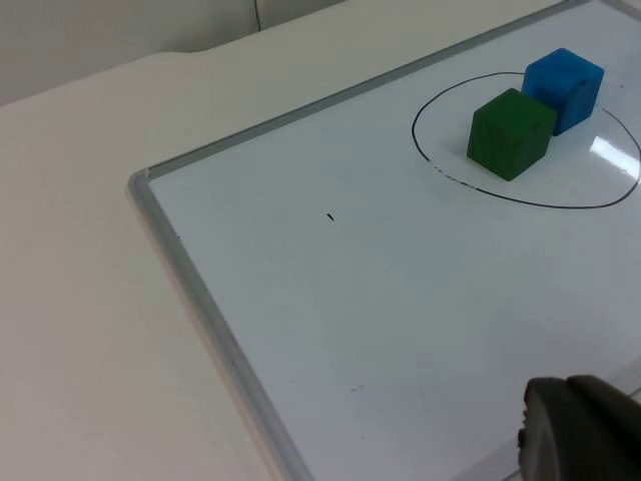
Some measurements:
In camera coordinates, the surface at <290, 206> has a depth of 540 mm.
Measured in 3D, the distance from the surface at <423, 89> to the surface at <544, 297> is 277 mm.
The surface at <6, 177> and the surface at <81, 388> sit about 263 mm from each other.
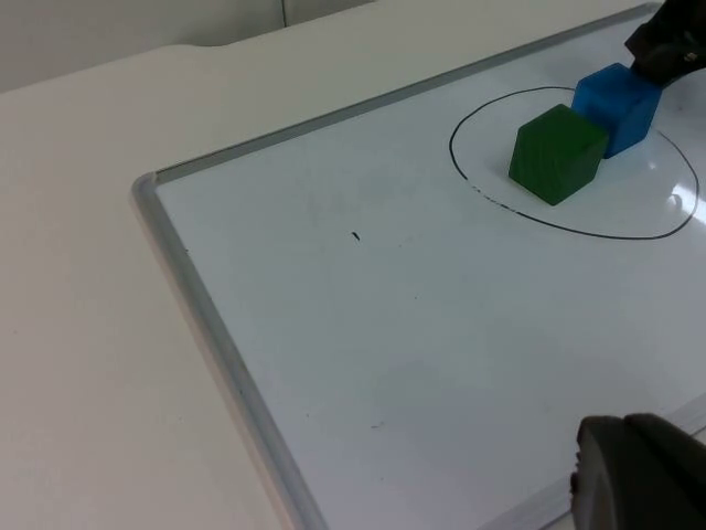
In camera coordinates, the surface at <312, 352> has a depth of 456 mm.
Measured in 3D, the distance from the surface at <224, 406> to the surface at <18, 233> is 240 mm.
The surface at <227, 91> and the surface at <364, 327> sit about 316 mm from each other.
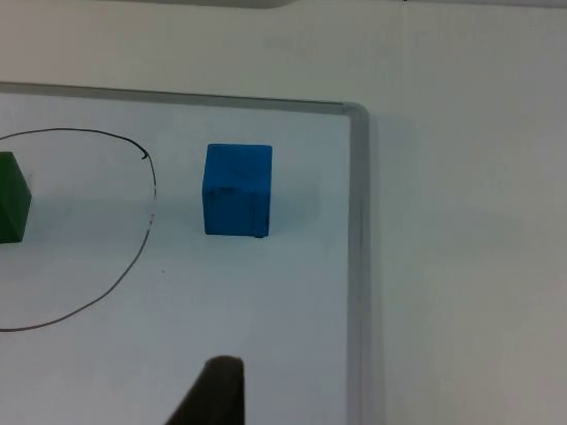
In camera coordinates, the surface at <523, 260> has a depth of 472 mm.
Measured in 3D, the distance from the surface at <166, 221> to the surface at <518, 298> is 267 mm.
The surface at <166, 286> and the surface at <544, 347> sit about 262 mm from each other.
